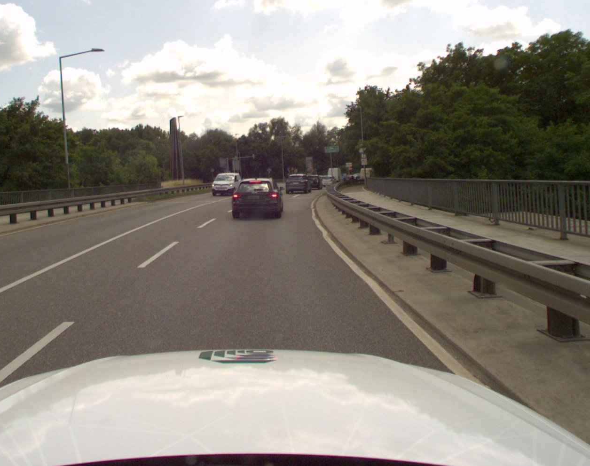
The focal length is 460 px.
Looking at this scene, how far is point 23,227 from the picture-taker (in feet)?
44.2

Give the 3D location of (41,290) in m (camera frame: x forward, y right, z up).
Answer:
(6.01, -3.54, -0.80)

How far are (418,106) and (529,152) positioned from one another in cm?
1028

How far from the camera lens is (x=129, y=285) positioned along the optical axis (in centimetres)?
633

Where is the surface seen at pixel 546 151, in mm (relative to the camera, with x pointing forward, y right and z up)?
(42541, 21271, 7165)

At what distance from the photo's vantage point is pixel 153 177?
124ft

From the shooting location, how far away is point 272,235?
11828 mm

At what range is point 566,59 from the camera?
53846mm

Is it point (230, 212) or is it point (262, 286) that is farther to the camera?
point (230, 212)

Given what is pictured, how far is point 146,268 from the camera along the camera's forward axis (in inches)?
297

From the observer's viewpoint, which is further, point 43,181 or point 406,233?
point 43,181

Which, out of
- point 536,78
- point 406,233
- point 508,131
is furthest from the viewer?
point 536,78

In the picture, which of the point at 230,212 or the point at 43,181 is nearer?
the point at 230,212

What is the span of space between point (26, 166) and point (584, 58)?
5450 centimetres

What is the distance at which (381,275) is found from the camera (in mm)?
6928

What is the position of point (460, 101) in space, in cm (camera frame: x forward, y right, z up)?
(4403, 1498, 1218)

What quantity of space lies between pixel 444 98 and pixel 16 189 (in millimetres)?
37905

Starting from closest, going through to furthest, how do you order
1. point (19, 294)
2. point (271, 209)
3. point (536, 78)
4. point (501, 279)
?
point (501, 279) < point (19, 294) < point (271, 209) < point (536, 78)

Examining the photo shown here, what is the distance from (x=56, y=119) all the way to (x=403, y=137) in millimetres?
29135

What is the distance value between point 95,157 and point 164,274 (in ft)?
113

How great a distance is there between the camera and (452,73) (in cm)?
5823

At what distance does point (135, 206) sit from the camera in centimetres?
2403

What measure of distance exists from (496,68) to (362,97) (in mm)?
18364
